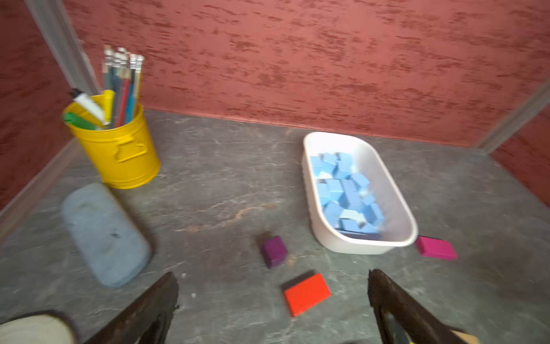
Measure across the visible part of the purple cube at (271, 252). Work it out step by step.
True span ≈ 3.4 cm
Edge pixels: (263, 256), (285, 247)
Span in pixels = √((285 − 263)² + (256 − 247)²) = 24 px
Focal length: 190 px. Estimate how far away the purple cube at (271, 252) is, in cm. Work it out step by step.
Depth = focal length × true span ÷ span in pixels = 190 × 3.4 ÷ 24 = 26.9 cm
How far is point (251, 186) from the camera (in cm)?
38.6
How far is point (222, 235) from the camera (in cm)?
31.1
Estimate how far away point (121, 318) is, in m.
0.066
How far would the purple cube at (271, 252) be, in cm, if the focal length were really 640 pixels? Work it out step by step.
Depth = focal length × true span ÷ span in pixels = 640 × 3.4 ÷ 24 = 90.7 cm
